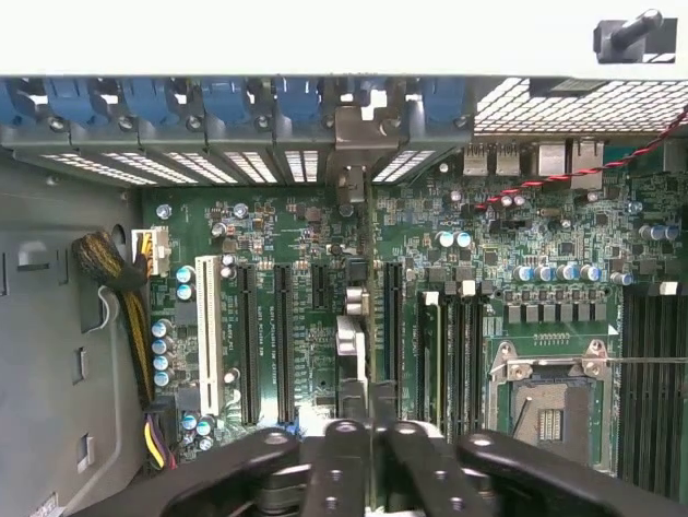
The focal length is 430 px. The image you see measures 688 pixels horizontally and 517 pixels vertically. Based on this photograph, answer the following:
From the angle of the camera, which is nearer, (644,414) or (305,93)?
(305,93)

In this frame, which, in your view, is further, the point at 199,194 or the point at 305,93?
the point at 199,194

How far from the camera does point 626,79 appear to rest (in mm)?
97

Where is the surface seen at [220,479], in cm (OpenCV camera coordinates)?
(-2.5, 4.4, 8.5)

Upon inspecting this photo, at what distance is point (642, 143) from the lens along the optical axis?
229mm

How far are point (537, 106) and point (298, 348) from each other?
16.7cm

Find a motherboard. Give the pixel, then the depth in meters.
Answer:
(289, 232), 0.240 meters

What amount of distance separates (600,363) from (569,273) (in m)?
0.058

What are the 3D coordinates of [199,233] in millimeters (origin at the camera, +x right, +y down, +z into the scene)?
(-80, -14, 237)

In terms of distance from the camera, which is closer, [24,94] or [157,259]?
[24,94]

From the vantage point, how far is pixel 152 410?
22.0 cm

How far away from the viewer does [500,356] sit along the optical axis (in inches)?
9.87

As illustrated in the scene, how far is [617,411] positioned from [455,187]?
6.63 inches

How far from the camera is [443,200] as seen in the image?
24.4 centimetres

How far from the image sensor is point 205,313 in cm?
22.7

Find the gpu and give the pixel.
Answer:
(367, 327)

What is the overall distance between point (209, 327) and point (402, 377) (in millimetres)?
112

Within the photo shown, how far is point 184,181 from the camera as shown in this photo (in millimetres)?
215

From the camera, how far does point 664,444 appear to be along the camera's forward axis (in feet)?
0.851
